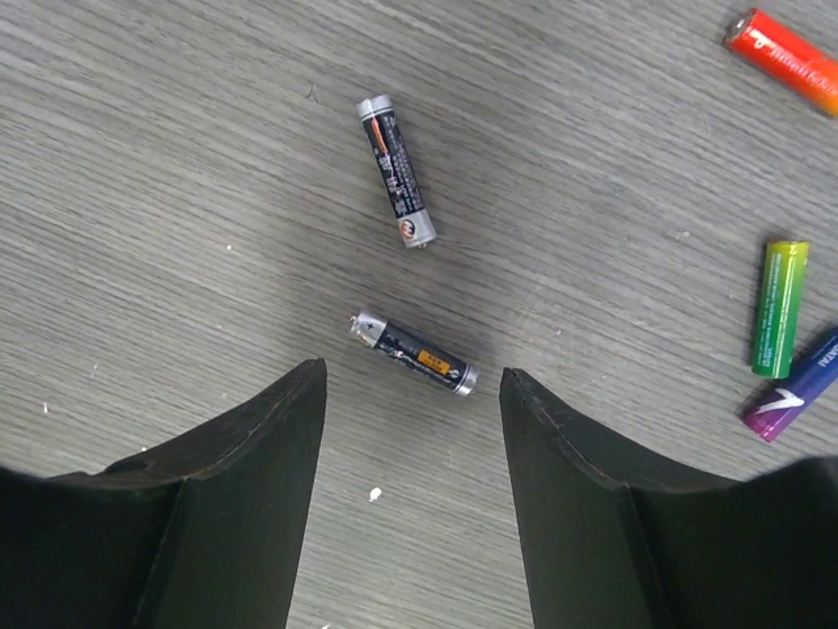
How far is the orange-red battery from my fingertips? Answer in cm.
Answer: 13.1
